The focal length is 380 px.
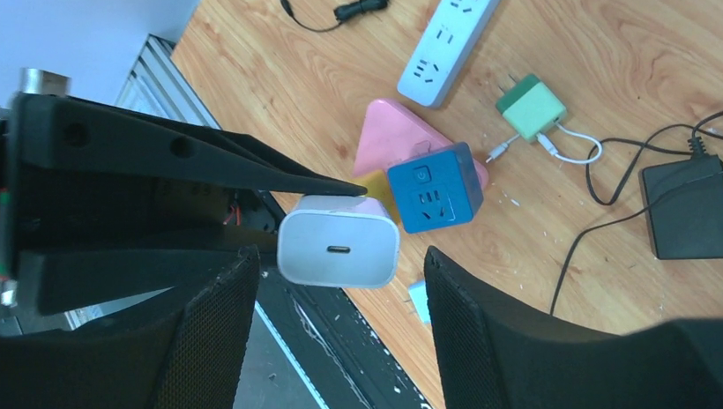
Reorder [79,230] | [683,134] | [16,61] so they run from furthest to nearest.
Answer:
[16,61] → [683,134] → [79,230]

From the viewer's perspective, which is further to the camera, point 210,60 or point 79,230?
point 210,60

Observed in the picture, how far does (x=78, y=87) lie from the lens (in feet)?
2.011

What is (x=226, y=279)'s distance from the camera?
0.108 m

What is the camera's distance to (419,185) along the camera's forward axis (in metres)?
0.307

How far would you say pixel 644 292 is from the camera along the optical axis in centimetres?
31.3

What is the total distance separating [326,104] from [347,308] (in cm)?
24.7

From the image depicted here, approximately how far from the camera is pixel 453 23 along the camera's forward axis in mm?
352

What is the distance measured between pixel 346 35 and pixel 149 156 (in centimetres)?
36.0

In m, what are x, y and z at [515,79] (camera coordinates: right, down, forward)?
(0.144, -0.117, 0.354)

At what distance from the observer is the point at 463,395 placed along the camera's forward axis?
92mm

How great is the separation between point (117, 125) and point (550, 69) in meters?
0.344

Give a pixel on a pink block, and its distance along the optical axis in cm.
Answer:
(388, 137), 37.2 cm

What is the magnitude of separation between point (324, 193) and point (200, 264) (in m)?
0.058

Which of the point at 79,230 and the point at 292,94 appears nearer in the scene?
the point at 79,230

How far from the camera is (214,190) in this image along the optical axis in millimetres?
196

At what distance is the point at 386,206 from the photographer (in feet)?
1.181

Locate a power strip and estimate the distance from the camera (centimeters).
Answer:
(445, 36), 35.6 centimeters

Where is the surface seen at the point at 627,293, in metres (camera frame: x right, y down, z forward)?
(0.224, 0.075, 0.319)
